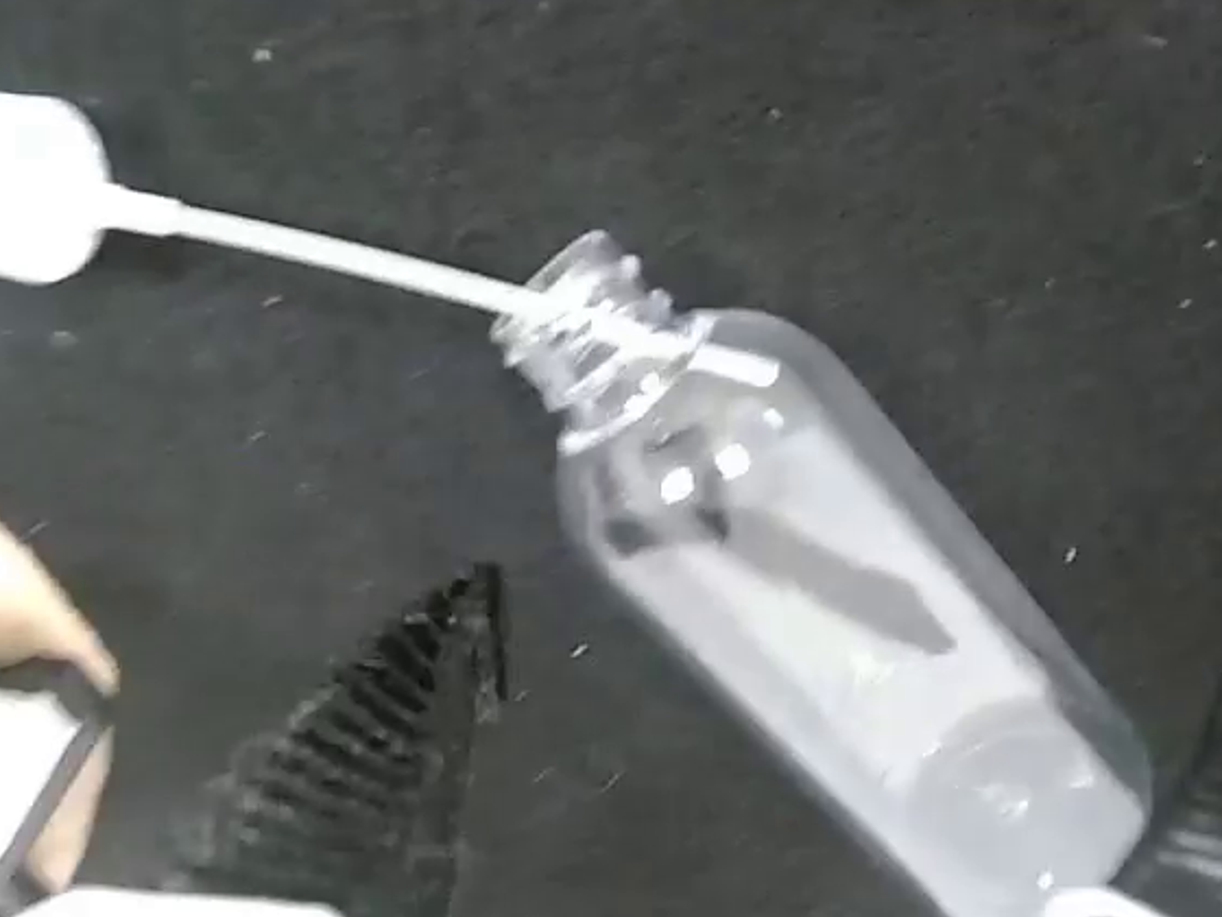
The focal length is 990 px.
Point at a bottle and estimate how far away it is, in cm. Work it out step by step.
Location: (1028, 752)
Endpoints: (709, 681), (930, 476)
Size in pixels = sqrt((930 - 709)^2 + (681 - 476)^2) = 301 px
Actual size: about 5.2 cm
Depth = focal length * actual size / size in pixels = 990 * 5.2 / 301 = 17.1 cm
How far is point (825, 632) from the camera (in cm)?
16.4
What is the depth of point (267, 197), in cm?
14.0
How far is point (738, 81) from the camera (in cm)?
12.9
